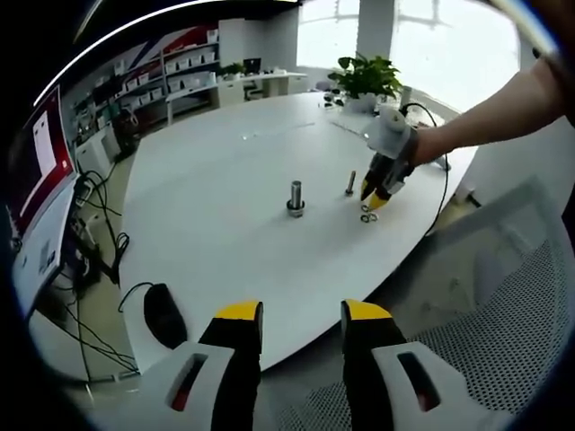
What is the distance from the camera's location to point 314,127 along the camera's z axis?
68.1cm

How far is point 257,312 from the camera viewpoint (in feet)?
0.289

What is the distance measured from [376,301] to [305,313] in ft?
0.398

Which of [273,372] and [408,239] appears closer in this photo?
[273,372]

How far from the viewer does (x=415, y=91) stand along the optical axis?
68.21 inches

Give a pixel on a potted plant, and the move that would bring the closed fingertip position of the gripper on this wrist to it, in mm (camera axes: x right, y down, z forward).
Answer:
[367,79], offset (357, -767, 618)

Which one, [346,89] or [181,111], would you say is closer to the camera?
[346,89]

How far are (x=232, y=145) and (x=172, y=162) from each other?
8.58 inches

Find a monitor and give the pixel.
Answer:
(40, 206)

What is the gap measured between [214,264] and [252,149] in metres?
0.384

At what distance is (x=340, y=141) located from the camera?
59.7 cm

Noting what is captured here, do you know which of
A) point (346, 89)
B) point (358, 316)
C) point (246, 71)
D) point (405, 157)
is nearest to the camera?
point (358, 316)

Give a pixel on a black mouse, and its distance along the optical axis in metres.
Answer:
(162,314), 0.201 metres

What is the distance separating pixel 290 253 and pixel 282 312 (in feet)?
0.327

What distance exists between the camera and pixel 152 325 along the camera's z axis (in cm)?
18.2

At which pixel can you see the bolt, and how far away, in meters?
(350, 182), 0.379 meters

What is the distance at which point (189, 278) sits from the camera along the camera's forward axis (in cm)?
26.5

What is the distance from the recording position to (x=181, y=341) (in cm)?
18.6

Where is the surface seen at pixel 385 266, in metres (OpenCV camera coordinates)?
(0.148, 0.081, 0.290)

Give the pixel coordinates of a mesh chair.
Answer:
(503, 331)

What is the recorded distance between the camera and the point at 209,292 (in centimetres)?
25.5

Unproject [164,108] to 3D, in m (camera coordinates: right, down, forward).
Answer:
(-3.441, -2.845, 3.384)
